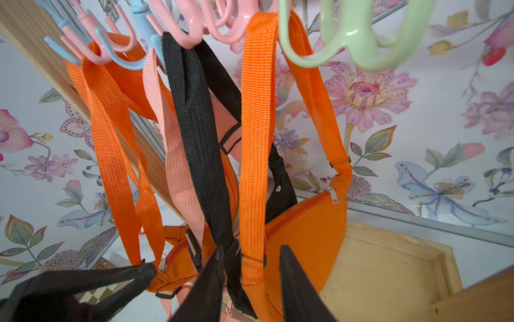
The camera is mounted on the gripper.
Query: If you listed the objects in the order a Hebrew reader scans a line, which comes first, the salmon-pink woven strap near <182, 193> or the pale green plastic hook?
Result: the pale green plastic hook
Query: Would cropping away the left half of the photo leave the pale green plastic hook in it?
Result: yes
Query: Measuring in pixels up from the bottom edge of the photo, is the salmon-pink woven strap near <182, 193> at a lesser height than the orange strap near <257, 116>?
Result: yes
